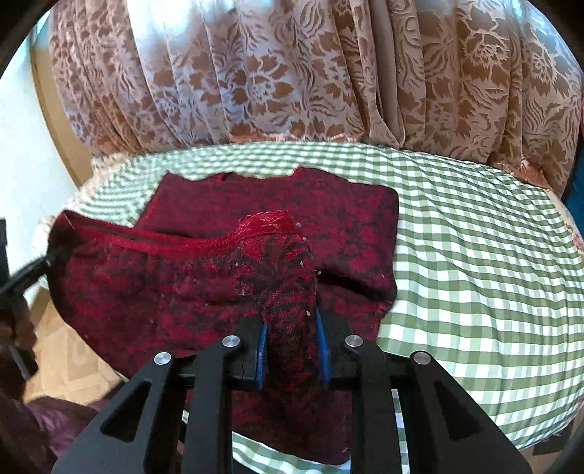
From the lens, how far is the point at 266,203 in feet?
0.911

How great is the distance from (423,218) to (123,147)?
1.123 m

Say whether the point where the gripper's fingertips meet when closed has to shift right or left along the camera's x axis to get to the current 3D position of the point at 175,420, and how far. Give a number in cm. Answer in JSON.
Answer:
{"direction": "left", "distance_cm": 3.8}

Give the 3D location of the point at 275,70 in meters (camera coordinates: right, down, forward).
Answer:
(-0.039, -0.393, 0.401)

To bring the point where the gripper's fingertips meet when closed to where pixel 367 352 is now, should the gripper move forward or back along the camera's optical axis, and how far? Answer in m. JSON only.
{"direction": "back", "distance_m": 0.059}

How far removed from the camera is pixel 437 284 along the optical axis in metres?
0.223

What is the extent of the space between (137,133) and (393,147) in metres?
0.825

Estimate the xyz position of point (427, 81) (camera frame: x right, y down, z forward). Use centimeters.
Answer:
(27.2, -32.8, 30.6)

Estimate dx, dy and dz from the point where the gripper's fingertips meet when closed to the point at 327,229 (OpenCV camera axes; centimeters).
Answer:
(3.5, -5.2, 10.7)

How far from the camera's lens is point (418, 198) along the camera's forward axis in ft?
1.098

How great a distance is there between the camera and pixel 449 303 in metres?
0.202

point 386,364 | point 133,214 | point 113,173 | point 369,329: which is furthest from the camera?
point 113,173

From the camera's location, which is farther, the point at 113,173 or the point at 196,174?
the point at 113,173

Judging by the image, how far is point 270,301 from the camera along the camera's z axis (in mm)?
97

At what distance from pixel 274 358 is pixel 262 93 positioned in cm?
57.3

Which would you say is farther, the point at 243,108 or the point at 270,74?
the point at 243,108

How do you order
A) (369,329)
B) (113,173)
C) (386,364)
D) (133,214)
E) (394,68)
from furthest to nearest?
(113,173) → (133,214) → (394,68) → (369,329) → (386,364)

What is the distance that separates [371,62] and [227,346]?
0.445 metres

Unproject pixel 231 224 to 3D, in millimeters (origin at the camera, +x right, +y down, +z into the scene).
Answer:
(-73, -23, 260)

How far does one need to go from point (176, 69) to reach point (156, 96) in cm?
11.6

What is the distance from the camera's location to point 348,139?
0.512 m

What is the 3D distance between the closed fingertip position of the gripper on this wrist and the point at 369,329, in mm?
97

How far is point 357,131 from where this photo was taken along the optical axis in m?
0.493

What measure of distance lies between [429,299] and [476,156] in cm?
45.6

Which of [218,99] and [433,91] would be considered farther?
[218,99]

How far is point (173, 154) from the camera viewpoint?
0.612m

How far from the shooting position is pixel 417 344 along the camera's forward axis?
18.1 centimetres
